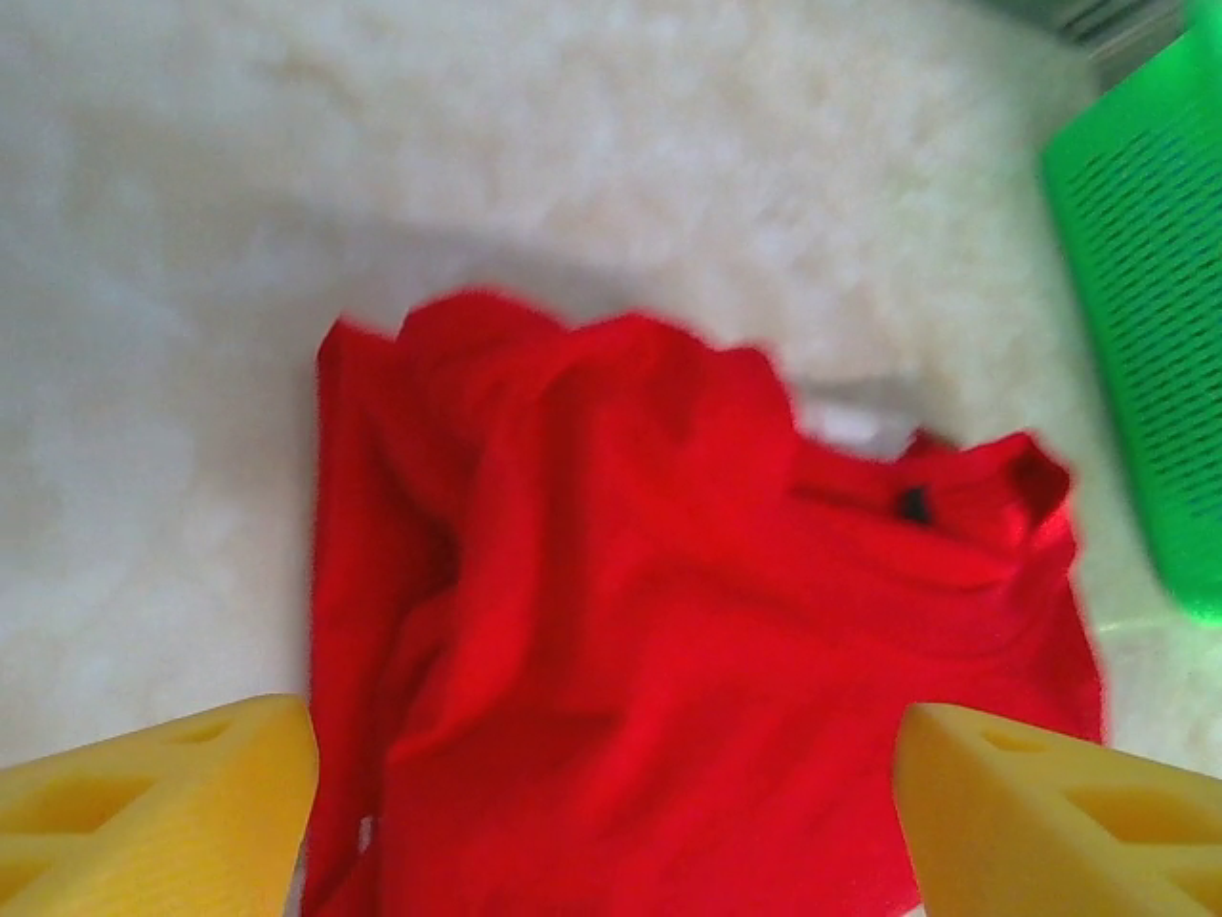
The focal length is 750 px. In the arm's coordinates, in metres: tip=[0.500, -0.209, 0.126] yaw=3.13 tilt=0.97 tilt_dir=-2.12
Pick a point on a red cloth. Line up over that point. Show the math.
Red cloth: pixel (634, 625)
Where the gripper would land: (372, 730)
Gap right in the picture ≈ 0.049 m
Gap up in the picture ≈ 0.023 m
Picture right, in the arm's axes = (cos(yaw), sin(yaw)) = (cos(3.13), sin(3.13)) = (-1.000, 0.012)
Picture up, in the arm's axes = (-sin(yaw), cos(yaw)) = (-0.012, -1.000)
Move = gap right × picture right + gap up × picture up = 0.049 × (-1.000, 0.012) + 0.023 × (-0.012, -1.000) = (-0.049, -0.022) m
New position = tip + move = (0.500, -0.209) + (-0.049, -0.022) = (0.451, -0.231) m
Length of the move = √((-0.049)² + (-0.022)²) = 0.054 m
Lined up to begin with (within 0.02 m)? 0.054 ≥ 0.02, so no
